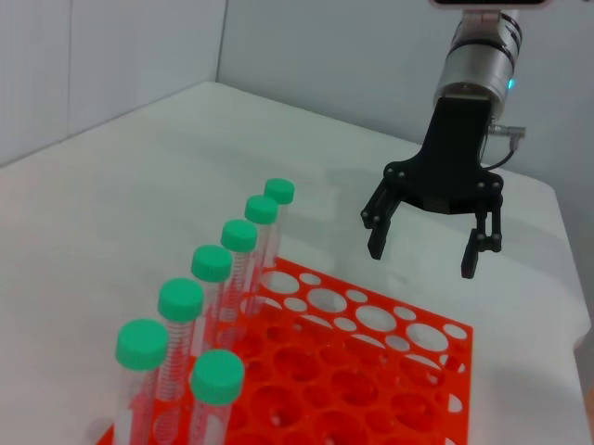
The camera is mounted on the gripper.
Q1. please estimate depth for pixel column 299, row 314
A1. 38.1 centimetres

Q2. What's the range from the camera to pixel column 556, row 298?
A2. 57.9 centimetres

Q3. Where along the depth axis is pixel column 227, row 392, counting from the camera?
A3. 22.7 centimetres

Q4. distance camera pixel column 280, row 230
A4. 39.8 centimetres

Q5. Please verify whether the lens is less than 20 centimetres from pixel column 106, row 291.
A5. no

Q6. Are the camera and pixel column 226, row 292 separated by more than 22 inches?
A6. no

